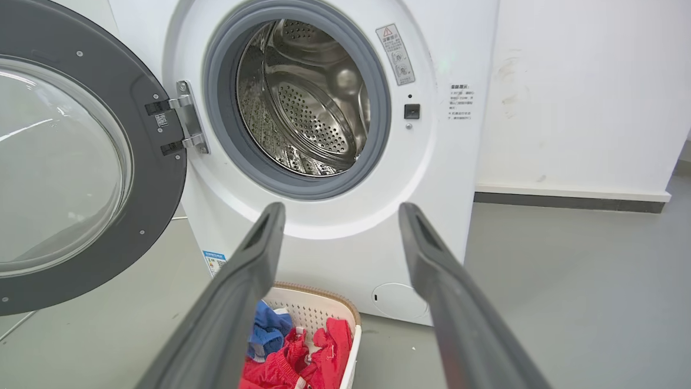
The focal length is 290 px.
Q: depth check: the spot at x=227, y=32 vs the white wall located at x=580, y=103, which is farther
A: The more distant is the white wall located at x=580, y=103.
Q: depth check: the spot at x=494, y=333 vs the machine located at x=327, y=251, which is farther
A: The more distant is the machine located at x=327, y=251.
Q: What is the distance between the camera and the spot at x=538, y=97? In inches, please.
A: 34.5 in, roughly.
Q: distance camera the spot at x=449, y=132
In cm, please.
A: The camera is 41.6 cm from the spot at x=449, y=132.
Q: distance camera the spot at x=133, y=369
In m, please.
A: About 0.615 m from the camera.
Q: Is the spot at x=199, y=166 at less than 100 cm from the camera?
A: yes
